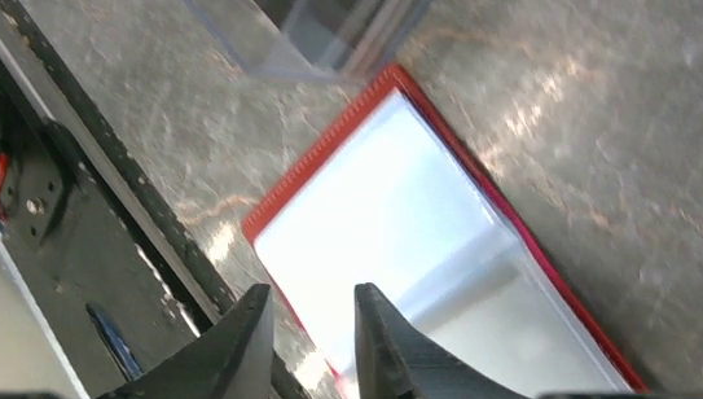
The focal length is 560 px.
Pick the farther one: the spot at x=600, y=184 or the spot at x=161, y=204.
The spot at x=161, y=204, by depth.

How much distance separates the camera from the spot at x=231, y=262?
Somewhere near 27.2 cm.

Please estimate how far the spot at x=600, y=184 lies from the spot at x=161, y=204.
It's about 22.0 cm.

